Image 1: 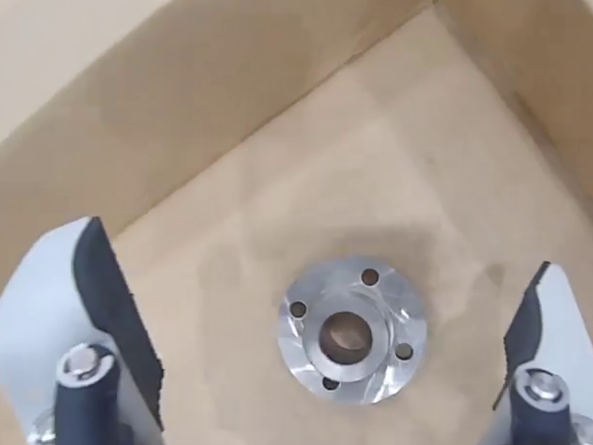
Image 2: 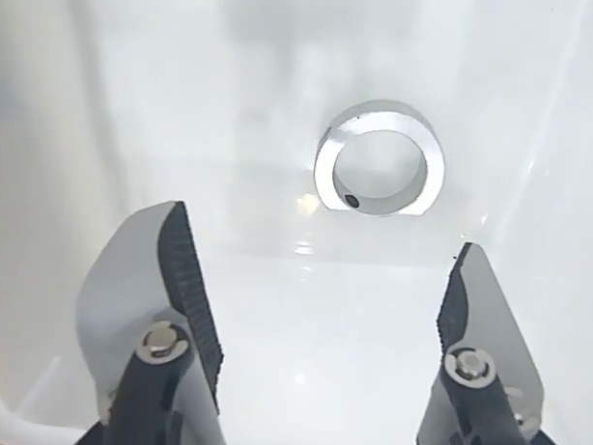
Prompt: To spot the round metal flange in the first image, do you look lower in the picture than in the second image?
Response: yes

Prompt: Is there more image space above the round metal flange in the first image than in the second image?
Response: yes

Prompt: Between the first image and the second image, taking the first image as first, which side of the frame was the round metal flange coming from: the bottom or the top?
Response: the bottom

